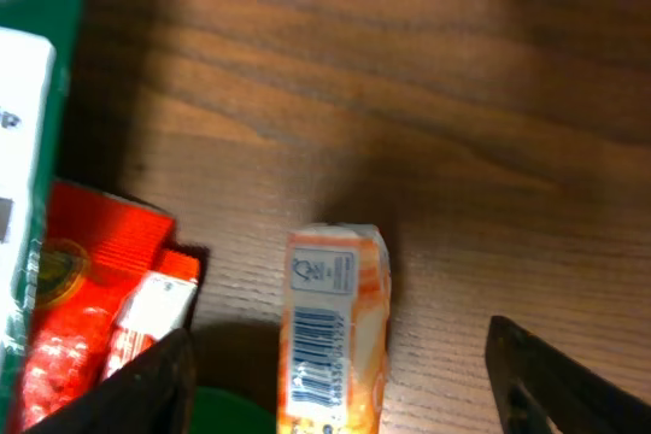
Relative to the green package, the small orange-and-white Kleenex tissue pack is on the right in the image.
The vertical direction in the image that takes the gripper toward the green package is up.
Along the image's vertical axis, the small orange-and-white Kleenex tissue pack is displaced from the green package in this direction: down.
